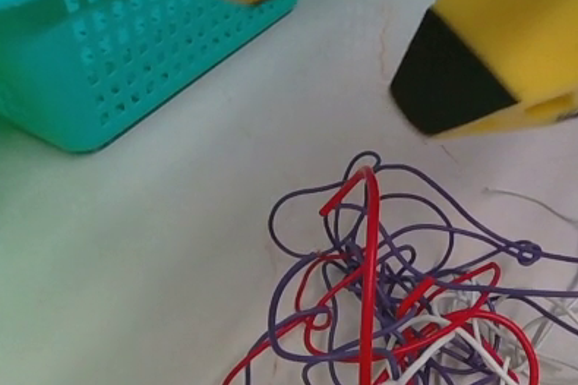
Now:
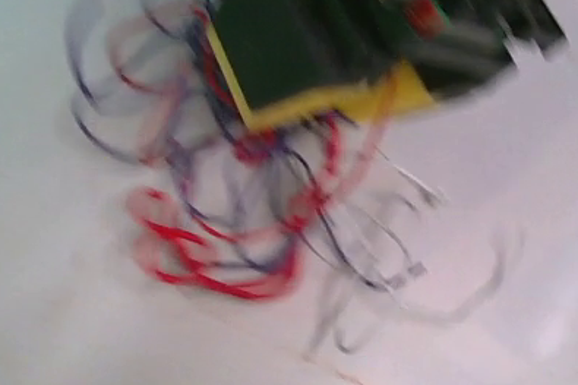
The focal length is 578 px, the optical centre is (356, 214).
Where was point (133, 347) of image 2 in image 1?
out of view
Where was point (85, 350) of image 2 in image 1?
out of view
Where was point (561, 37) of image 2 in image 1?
moved
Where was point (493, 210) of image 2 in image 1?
out of view
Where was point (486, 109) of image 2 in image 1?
out of view
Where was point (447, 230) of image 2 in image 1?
out of view
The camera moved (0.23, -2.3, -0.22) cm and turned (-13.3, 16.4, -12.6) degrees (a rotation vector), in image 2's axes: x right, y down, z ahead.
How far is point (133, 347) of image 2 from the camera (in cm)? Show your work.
In image 1: out of view, so can't triangulate
Depth by eye ≈ 19.8 cm
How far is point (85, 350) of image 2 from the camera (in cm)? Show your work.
In image 1: out of view, so can't triangulate
Depth by eye ≈ 19.3 cm
